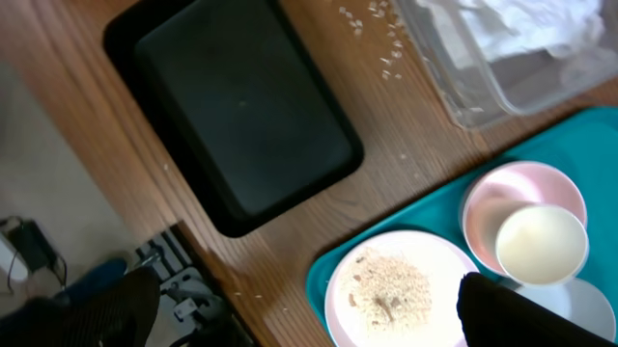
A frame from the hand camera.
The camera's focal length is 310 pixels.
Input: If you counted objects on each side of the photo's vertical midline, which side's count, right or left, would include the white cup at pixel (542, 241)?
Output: Right.
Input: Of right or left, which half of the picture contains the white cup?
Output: Right.
